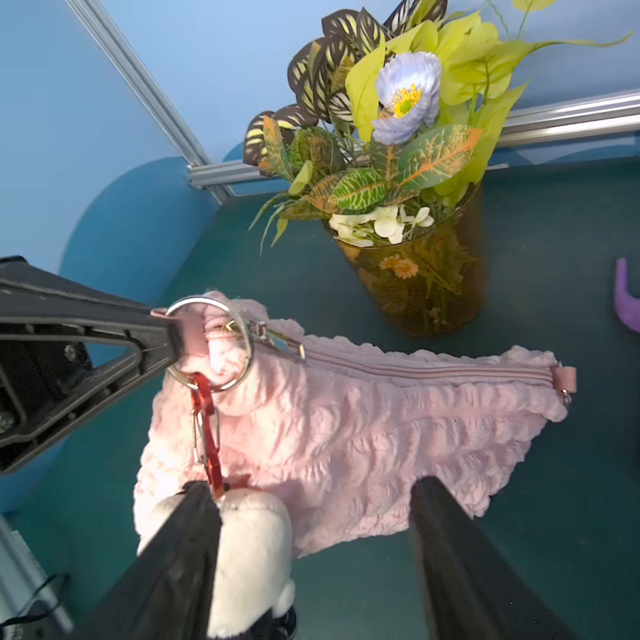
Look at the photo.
Query: How much approach distance remains between the fingertips and the bag located at column 352, row 421 in m?
Result: To be level with the bag located at column 352, row 421, the gripper must still advance 0.077m.
Query: Should you shift left or right to be lined up with the bag located at column 352, row 421?
Result: With respect to the fingers, the bag located at column 352, row 421 is located on the right.
